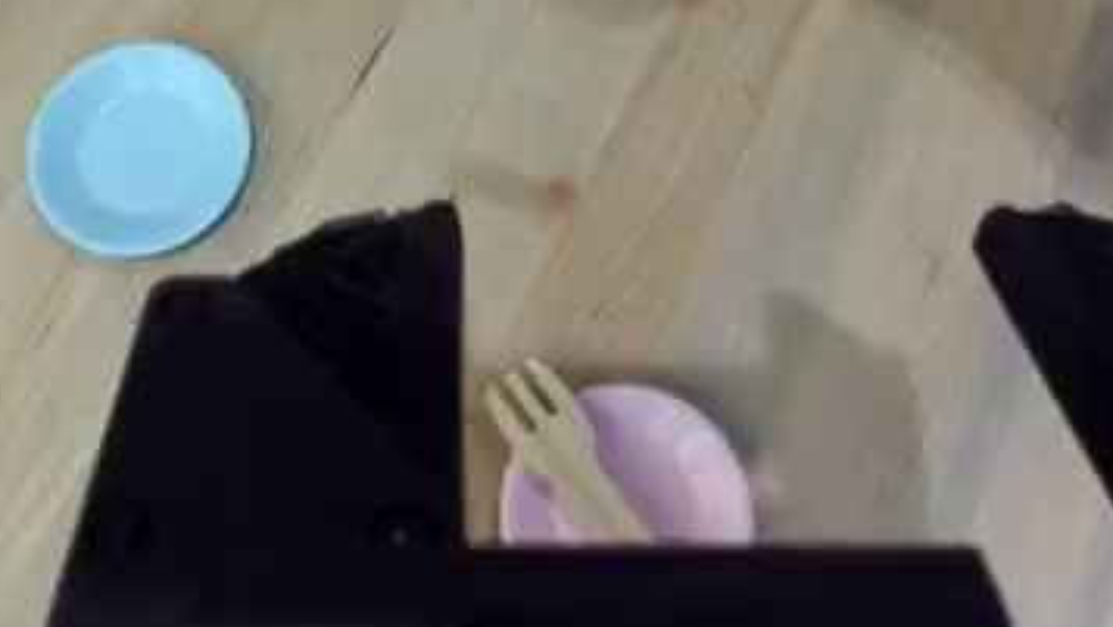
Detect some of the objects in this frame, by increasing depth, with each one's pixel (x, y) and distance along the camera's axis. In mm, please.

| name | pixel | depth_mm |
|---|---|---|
| wooden fork | [540, 419] | 363 |
| pink plate | [674, 469] | 366 |
| small blue plate | [141, 148] | 409 |

